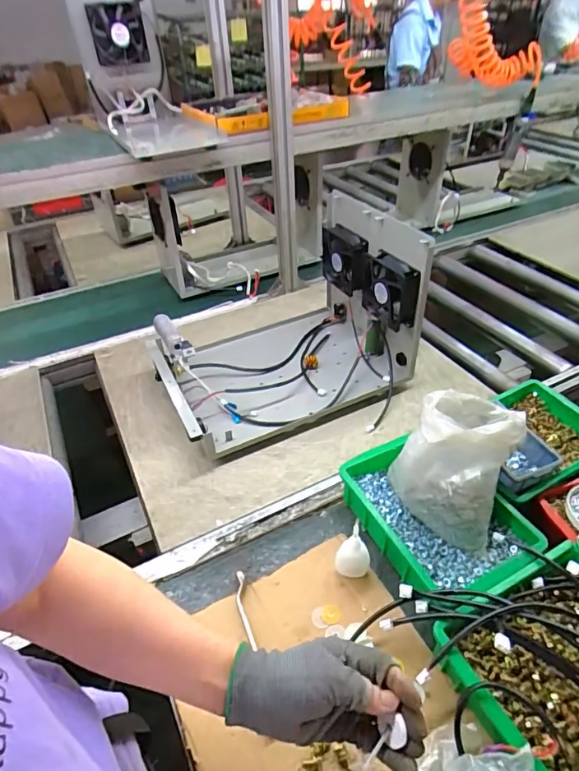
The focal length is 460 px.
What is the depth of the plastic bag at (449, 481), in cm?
63.2
